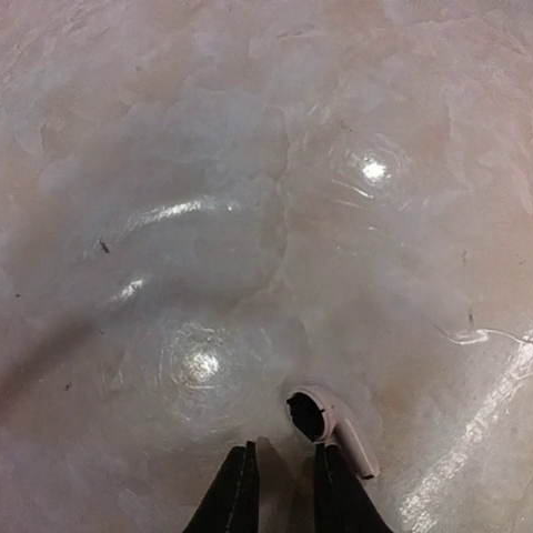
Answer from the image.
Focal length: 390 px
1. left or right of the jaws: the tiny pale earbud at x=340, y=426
Looks like right.
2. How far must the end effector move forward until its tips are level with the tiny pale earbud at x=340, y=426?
It's 0.008 m.
